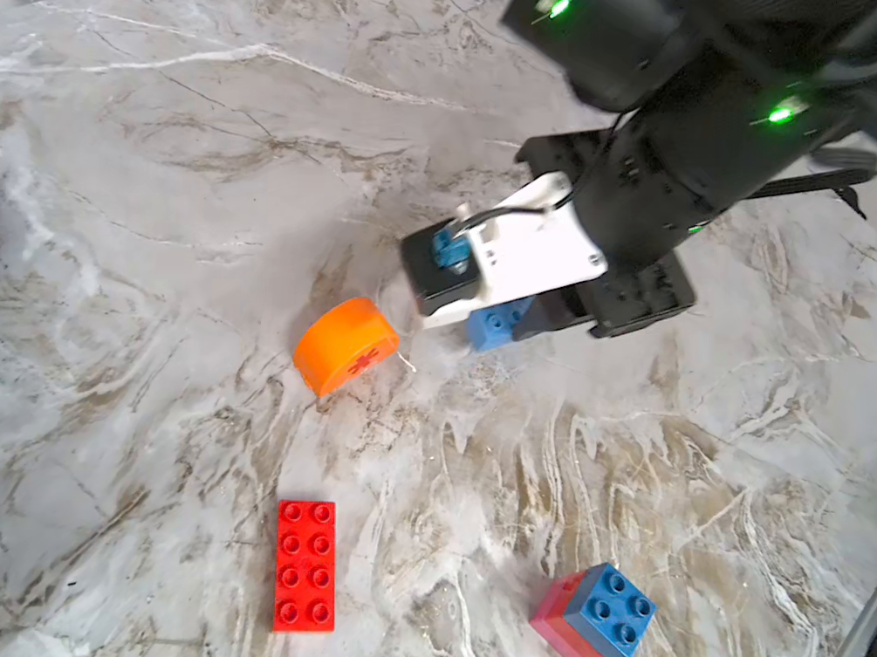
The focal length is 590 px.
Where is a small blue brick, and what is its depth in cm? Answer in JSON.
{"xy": [609, 612], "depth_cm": 29.3}
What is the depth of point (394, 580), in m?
0.34
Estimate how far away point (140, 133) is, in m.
0.43
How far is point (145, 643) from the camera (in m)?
0.30
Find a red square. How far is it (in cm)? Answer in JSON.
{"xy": [306, 546], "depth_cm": 31.8}
